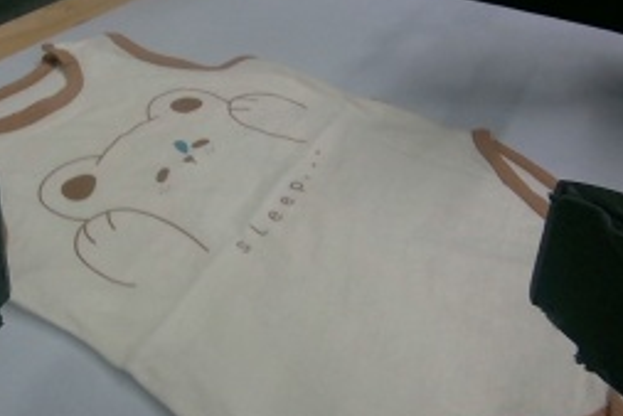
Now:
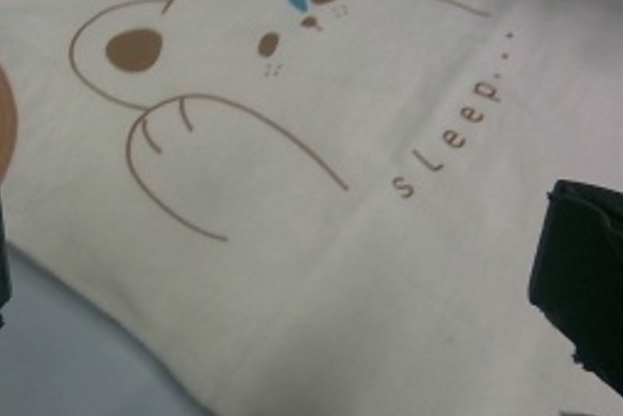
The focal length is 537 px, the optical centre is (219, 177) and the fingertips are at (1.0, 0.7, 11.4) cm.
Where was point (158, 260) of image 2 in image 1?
[94, 300]
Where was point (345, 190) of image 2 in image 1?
[207, 252]
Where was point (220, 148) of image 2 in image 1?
[132, 237]
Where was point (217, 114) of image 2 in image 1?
[130, 218]
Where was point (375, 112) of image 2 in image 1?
[227, 206]
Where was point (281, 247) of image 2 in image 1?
[167, 285]
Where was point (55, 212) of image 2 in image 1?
[32, 280]
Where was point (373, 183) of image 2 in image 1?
[224, 246]
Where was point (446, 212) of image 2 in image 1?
[269, 257]
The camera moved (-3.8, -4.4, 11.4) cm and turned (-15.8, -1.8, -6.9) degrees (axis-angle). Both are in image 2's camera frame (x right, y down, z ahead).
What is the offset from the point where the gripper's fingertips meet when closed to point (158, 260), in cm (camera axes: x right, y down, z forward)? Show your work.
In image 1: (94, 300)
Lens distortion: small
With the camera's turn undone = (94, 300) rotated by (15.8, 1.8, 6.9) degrees = (109, 135)
Shift in y = 135 - 260 = -125 px
Pixels from centre = 135 - 177 = -42 px
Depth = (focal length * move down - pixels from centre * move ahead) / shift = (537 * (-4.4) - (-42) * 11.4) / (-125) = (-2362.8 - (-478.8)) / (-125) = -1884 / (-125) = 15.1 cm
Right of the camera = (x - centre x) * depth / focal length = (158 - 219) * 15.1 / 537 = -1.7 cm
Down from the camera = (y - centre y) * depth / focal length = (260 - 177) * 15.1 / 537 = 2.3 cm
Offset = (right, down, depth) - fingertips = (-1.7, 2.3, 15.1) - (1.0, 0.7, 11.4) = (-2.7, 1.6, 3.7) cm
If I closed now, would that point be between the fingertips? no
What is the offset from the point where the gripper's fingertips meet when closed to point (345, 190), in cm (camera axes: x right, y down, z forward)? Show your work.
In image 1: (207, 252)
Lens distortion: small
With the camera's turn undone = (207, 252) rotated by (15.8, 1.8, 6.9) degrees = (224, 102)
Shift in x = 224 - 345 = -121 px
Pixels from centre = 224 - 219 = 5 px
Depth = (focal length * move right - pixels from centre * move ahead) / shift = (537 * (-3.8) - 5 * 11.4) / (-121) = (-2040.6 - 57) / (-121) = -2097.6 / (-121) = 17.3 cm
Right of the camera = (x - centre x) * depth / focal length = (345 - 219) * 17.3 / 537 = 4.1 cm
Down from the camera = (y - centre y) * depth / focal length = (190 - 177) * 17.3 / 537 = 0.4 cm
Offset = (right, down, depth) - fingertips = (4.1, 0.4, 17.3) - (1.0, 0.7, 11.4) = (3.1, -0.3, 5.9) cm
If I closed now, would that point be between the fingertips? no
